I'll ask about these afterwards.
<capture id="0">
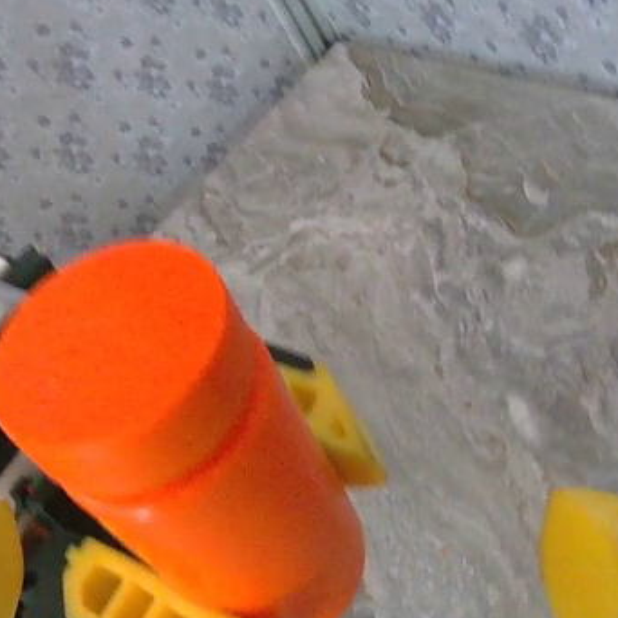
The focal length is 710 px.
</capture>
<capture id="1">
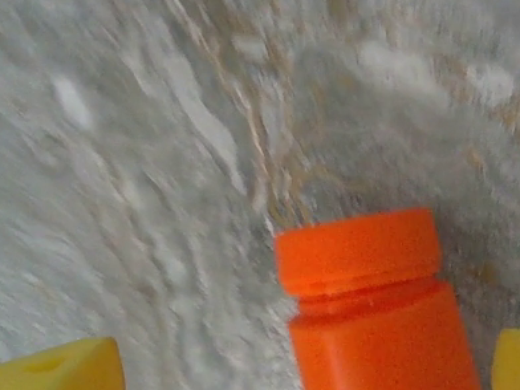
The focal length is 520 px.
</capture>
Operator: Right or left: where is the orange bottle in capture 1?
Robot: right
